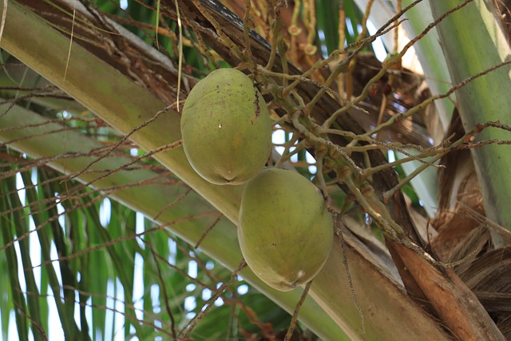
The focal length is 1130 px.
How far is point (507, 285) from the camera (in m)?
2.633
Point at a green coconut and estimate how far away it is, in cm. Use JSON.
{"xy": [284, 228], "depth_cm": 211.0}
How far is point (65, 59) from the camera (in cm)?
251.0
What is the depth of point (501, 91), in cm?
277.7
